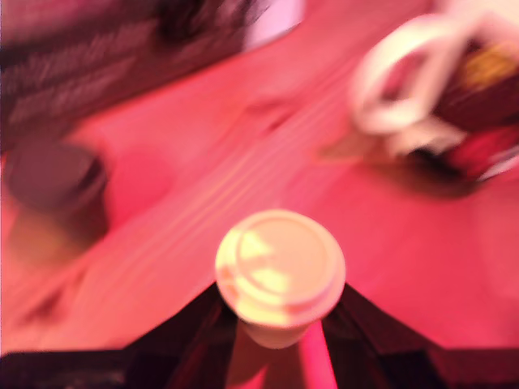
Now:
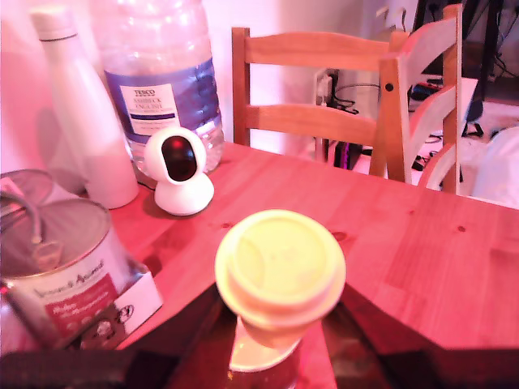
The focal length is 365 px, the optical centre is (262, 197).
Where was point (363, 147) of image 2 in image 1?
out of view
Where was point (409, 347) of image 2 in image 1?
on the gripper
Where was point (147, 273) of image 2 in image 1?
out of view
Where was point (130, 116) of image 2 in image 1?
out of view
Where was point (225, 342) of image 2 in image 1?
on the gripper
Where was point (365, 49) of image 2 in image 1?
out of view
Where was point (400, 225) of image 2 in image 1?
out of view
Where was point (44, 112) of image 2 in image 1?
out of view
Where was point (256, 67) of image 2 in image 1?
out of view
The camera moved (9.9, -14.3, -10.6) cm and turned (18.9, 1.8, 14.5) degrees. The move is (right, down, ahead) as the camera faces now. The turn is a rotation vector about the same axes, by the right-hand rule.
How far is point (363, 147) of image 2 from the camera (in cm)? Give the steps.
Match in image 1: out of view, so can't triangulate
Depth by eye: about 125.0 cm
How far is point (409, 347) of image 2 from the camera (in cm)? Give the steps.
Match in image 1: it moves with the camera, so can't triangulate
Depth by eye: about 7.5 cm
